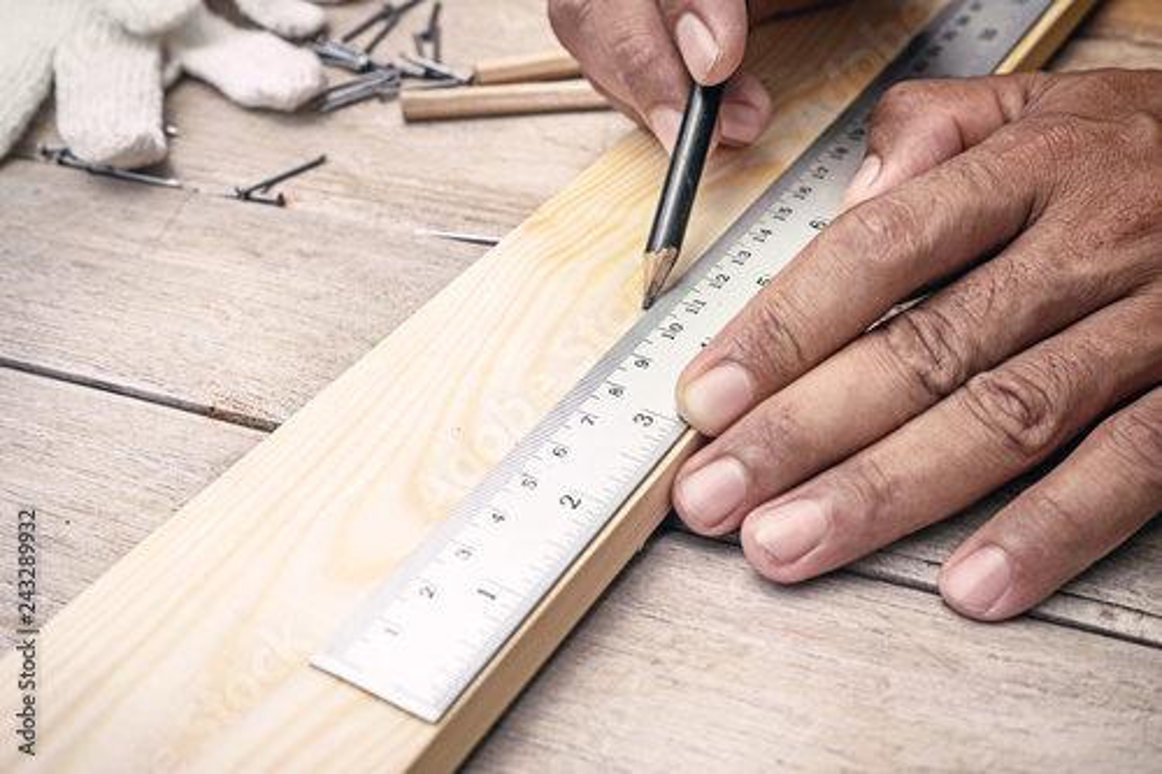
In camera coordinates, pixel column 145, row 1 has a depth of 16.3 inches.
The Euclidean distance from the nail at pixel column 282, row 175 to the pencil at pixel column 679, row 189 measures 4.8 inches.
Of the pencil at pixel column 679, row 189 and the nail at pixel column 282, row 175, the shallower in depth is the pencil.
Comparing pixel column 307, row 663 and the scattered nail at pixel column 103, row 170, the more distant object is the scattered nail at pixel column 103, row 170.
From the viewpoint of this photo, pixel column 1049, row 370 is 11.8 inches away.
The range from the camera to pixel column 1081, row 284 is 12.1 inches.
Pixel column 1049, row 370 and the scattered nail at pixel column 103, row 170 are 9.9 inches apart.
